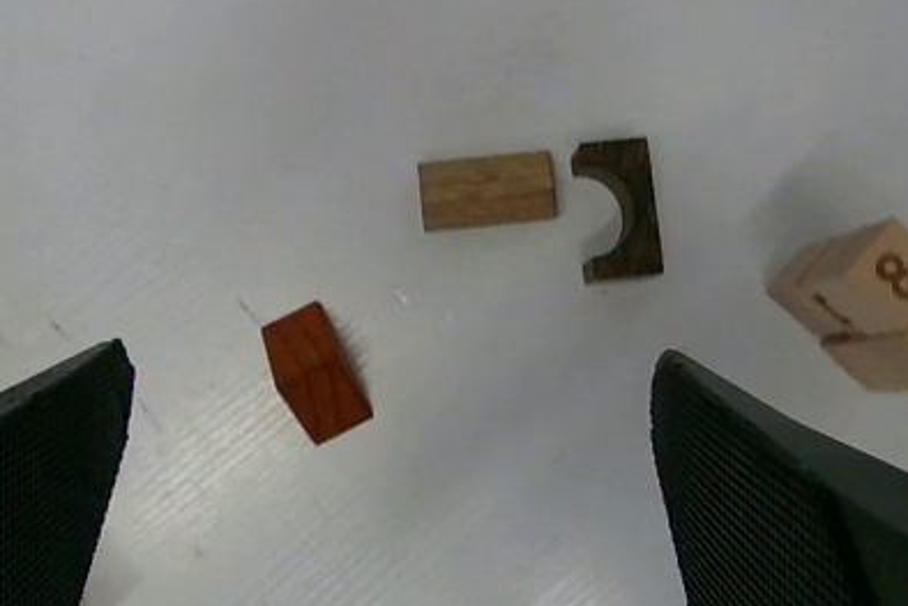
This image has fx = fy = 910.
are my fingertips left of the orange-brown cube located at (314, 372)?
Nope
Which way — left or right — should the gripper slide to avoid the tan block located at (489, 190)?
Left
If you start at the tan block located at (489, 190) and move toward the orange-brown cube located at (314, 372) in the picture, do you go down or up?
Down
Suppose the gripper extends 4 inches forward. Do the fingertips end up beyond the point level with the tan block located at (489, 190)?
Nope
